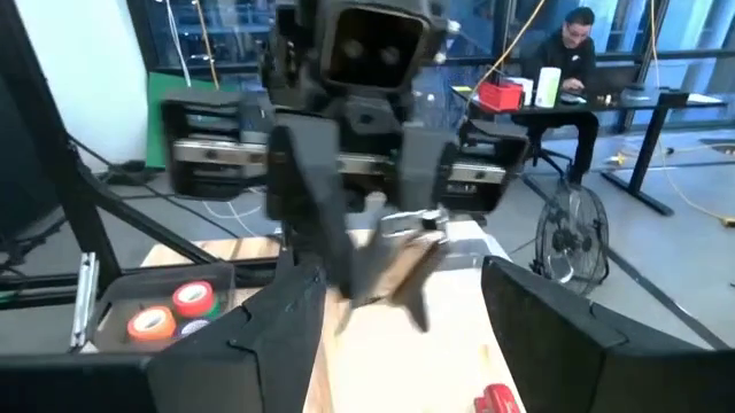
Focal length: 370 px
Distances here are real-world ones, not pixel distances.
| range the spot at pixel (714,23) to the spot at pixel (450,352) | 5.02 m |
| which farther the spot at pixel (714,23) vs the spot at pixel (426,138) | the spot at pixel (714,23) |
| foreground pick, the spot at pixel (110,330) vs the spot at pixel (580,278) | the spot at pixel (110,330) |
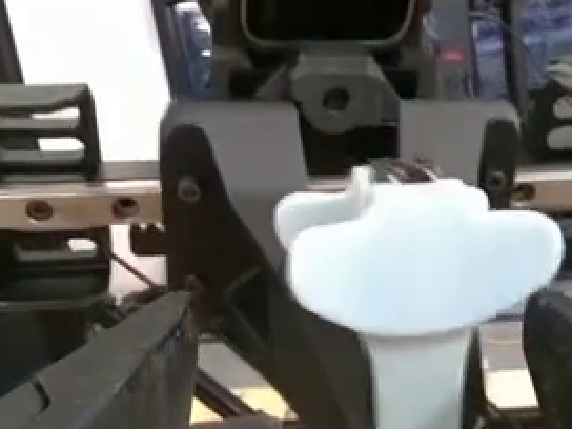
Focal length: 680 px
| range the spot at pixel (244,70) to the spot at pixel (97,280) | 0.07 m |
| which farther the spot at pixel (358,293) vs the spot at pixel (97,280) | the spot at pixel (97,280) |
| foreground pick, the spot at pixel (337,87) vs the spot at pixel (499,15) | the spot at pixel (337,87) |
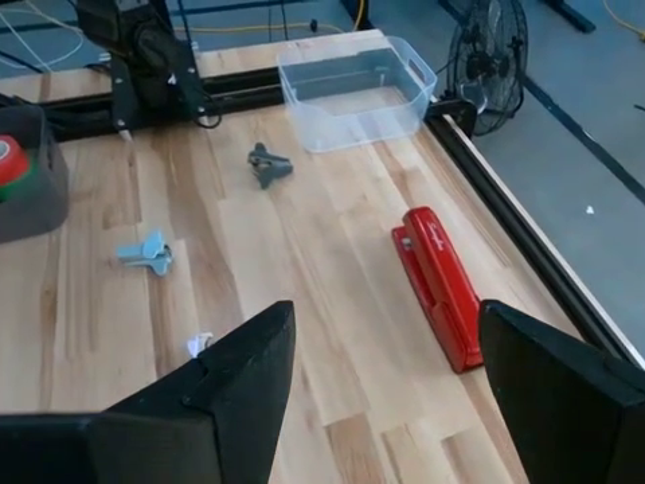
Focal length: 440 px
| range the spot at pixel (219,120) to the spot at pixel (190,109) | 0.04 m |
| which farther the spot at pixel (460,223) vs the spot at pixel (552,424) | the spot at pixel (460,223) |
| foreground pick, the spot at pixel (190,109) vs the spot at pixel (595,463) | the spot at pixel (595,463) |
